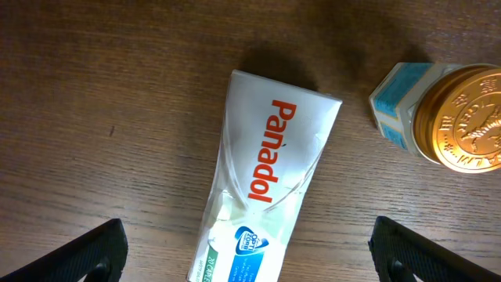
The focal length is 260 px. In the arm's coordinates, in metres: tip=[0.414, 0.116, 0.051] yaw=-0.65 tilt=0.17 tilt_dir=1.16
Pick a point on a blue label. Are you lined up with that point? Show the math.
Blue label: pixel (409, 74)
Where the gripper would land: (251, 198)
Gap right in the image ≈ 0.072 m
Gap up in the image ≈ 0.057 m
Image right, in the arm's axes = (cos(yaw), sin(yaw)) = (cos(-0.65), sin(-0.65)) = (0.796, -0.605)
Image up, in the arm's axes = (-sin(yaw), cos(yaw)) = (0.605, 0.796)
Move = gap right * image right + gap up * image up = 0.072 * (0.796, -0.605) + 0.057 * (0.605, 0.796) = (0.092, 0.002) m
Target = tip + move = (0.414, 0.116) + (0.092, 0.002) = (0.506, 0.118) m
Length of the move = sqrt(0.092^2 + 0.002^2) = 0.092 m
Lined up (within 0.02 m)? 0.092 >= 0.02, so no
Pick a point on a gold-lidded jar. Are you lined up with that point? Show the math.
Gold-lidded jar: pixel (456, 121)
Where the gripper would land: (251, 198)
Gap right in the image ≈ 0.074 m
Gap up in the image ≈ 0.042 m
Image right, in the arm's axes = (cos(yaw), sin(yaw)) = (cos(-0.65), sin(-0.65)) = (0.796, -0.605)
Image up, in the arm's axes = (-sin(yaw), cos(yaw)) = (0.605, 0.796)
Move = gap right * image right + gap up * image up = 0.074 * (0.796, -0.605) + 0.042 * (0.605, 0.796) = (0.084, -0.011) m
Target = tip + move = (0.414, 0.116) + (0.084, -0.011) = (0.498, 0.105) m
Length of the move = sqrt(0.084^2 + (-0.011)^2) = 0.085 m
Lined up (within 0.02 m)? 0.085 >= 0.02, so no
